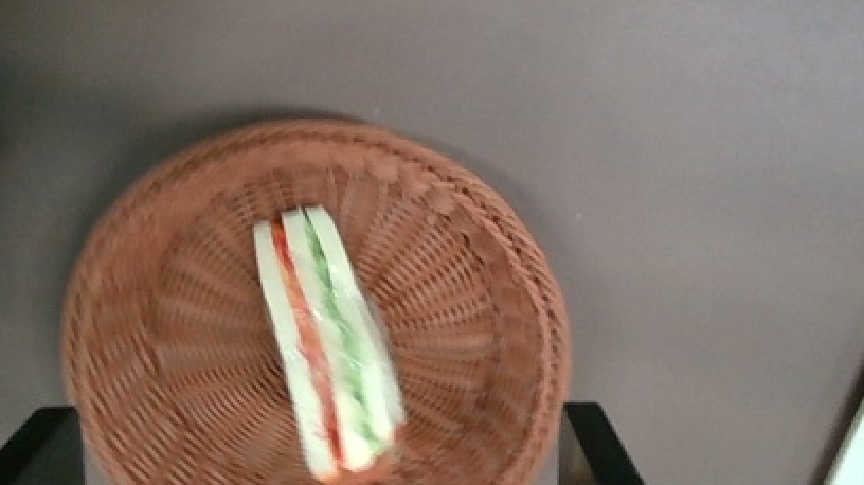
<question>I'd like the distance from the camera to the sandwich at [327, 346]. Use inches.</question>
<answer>The camera is 17.2 in from the sandwich at [327, 346].</answer>
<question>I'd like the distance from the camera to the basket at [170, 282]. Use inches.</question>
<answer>The camera is 19.9 in from the basket at [170, 282].</answer>
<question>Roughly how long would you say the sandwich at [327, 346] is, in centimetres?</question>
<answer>About 14.9 cm.</answer>
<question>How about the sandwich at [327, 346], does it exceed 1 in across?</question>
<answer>yes</answer>
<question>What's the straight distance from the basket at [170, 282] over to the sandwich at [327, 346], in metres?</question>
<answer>The distance is about 0.128 m.</answer>
